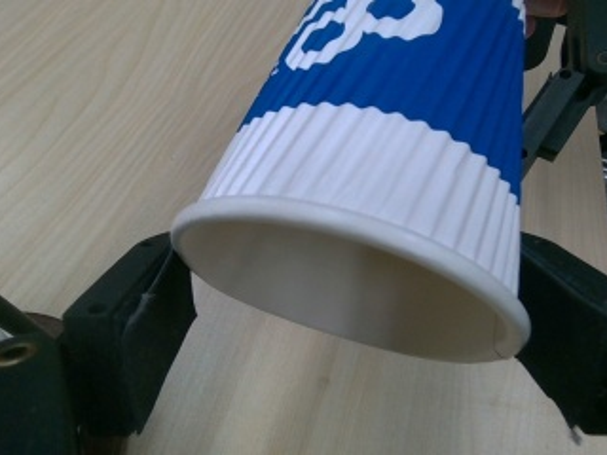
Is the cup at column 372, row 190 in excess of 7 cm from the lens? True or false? false
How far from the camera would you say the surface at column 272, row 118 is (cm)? approx. 6.5 cm
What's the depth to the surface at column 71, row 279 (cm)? approx. 21.0 cm
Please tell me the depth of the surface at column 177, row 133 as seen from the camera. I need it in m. approx. 0.273 m
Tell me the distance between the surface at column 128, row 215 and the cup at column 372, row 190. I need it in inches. approx. 8.3 in
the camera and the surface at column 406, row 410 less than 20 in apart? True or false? true
